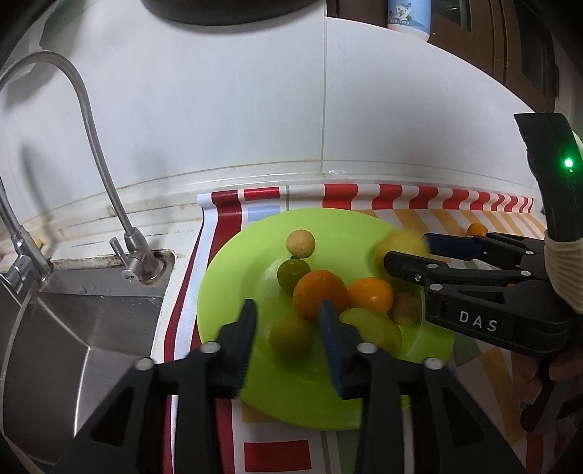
Query: Camera distance of the point at [204, 289]?
[A] 95mm
[B] 174mm
Result: B
Query: Which one's nearer, the point at [205, 104] or the point at [341, 197]?
[A] the point at [205, 104]
[B] the point at [341, 197]
Result: A
Query: Need to know the nearer one: the point at [112, 191] or the point at [200, 115].
[A] the point at [200, 115]
[B] the point at [112, 191]
Result: B
Query: the depth at the point at [347, 156]?
[A] 541mm
[B] 271mm
Result: B
Query: From this vantage point, how far off is the point at [136, 211]?
[A] 181mm
[B] 387mm
[C] 265mm
[D] 566mm
Result: C
